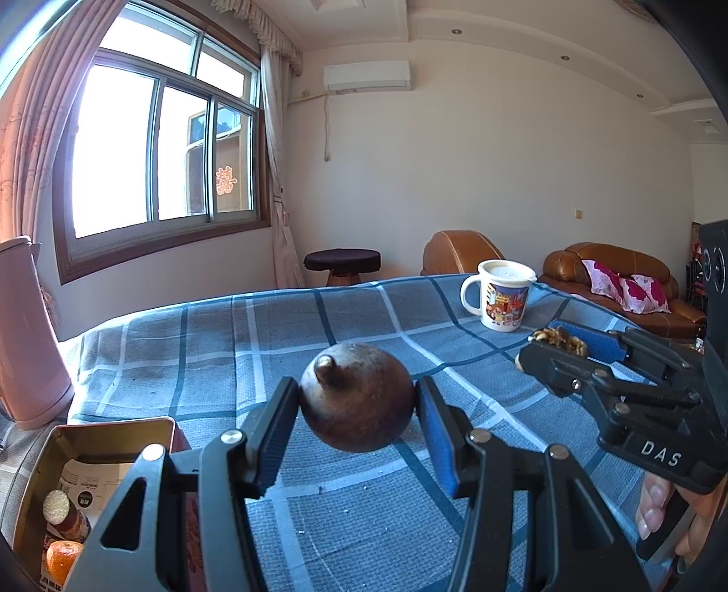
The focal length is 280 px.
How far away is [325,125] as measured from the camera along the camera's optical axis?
2160mm

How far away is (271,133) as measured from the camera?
6.172ft

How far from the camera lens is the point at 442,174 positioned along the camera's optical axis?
215.9cm

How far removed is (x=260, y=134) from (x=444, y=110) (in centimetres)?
163.3

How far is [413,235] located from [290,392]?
2.465 m

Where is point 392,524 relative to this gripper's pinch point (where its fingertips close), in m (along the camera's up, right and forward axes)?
(-0.103, 0.024, 0.010)

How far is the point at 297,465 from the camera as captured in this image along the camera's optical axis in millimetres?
189

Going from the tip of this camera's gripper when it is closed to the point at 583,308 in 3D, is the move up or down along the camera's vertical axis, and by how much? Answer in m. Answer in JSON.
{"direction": "up", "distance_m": 0.041}

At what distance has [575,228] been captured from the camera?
2.039 meters

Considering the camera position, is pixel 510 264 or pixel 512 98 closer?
pixel 510 264

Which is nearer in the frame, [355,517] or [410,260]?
[355,517]

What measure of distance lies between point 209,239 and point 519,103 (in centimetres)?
290.2

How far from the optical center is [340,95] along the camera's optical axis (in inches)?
79.86

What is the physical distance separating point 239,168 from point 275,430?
7.816ft

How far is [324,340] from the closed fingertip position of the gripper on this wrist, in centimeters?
25.1

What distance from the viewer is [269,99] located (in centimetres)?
169.6

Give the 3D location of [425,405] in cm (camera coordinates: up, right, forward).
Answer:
(-3.6, 2.6, 9.9)

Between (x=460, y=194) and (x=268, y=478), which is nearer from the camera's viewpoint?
(x=268, y=478)

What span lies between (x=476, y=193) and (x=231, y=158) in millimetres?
2088

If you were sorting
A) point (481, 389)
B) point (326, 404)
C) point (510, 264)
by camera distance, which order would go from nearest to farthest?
point (326, 404)
point (481, 389)
point (510, 264)

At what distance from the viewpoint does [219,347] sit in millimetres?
335

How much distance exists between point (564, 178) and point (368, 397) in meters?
2.997

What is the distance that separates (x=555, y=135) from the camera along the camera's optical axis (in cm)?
175.6

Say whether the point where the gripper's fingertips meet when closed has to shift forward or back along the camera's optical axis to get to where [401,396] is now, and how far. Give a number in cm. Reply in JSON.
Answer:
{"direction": "back", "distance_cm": 2.5}

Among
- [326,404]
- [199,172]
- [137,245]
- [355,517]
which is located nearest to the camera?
[326,404]

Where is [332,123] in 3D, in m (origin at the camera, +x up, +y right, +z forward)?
(1.743, -0.215, 2.146)

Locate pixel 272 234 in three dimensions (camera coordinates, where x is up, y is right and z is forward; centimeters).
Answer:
(67.9, -73.3, 230.8)
